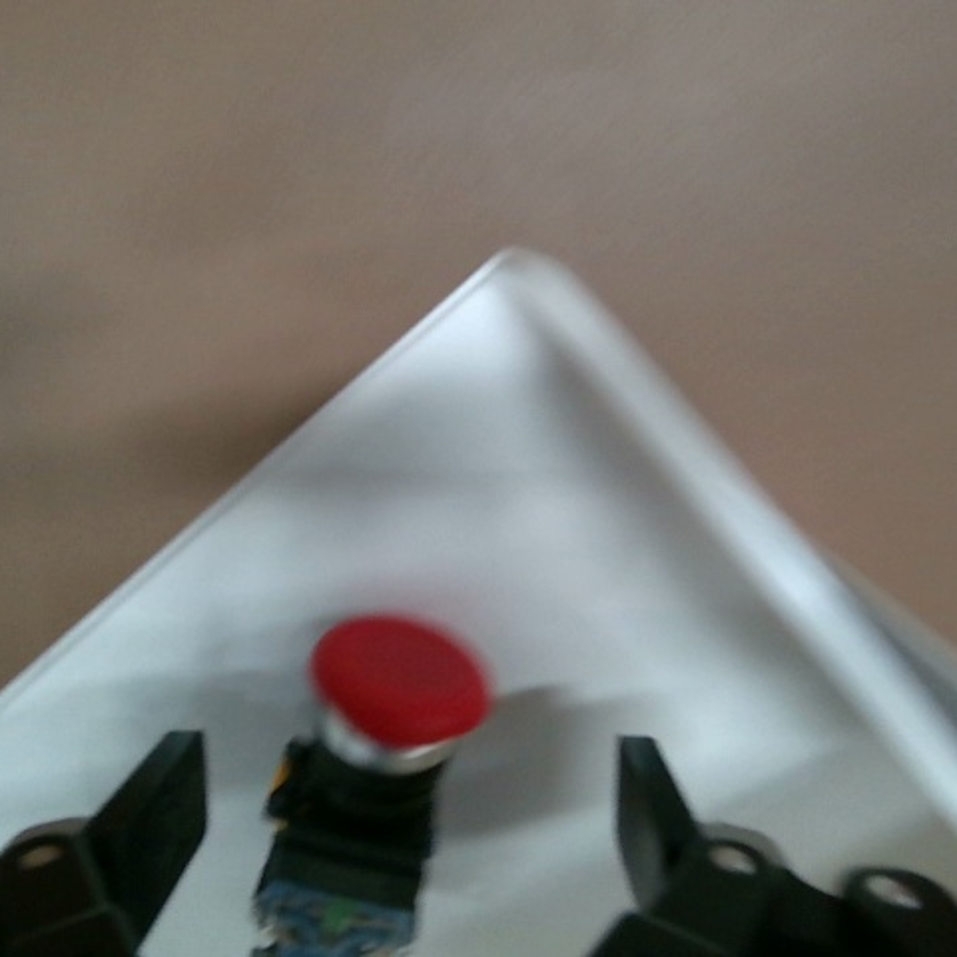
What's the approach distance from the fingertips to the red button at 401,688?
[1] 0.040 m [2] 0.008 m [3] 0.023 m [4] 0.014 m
[1]
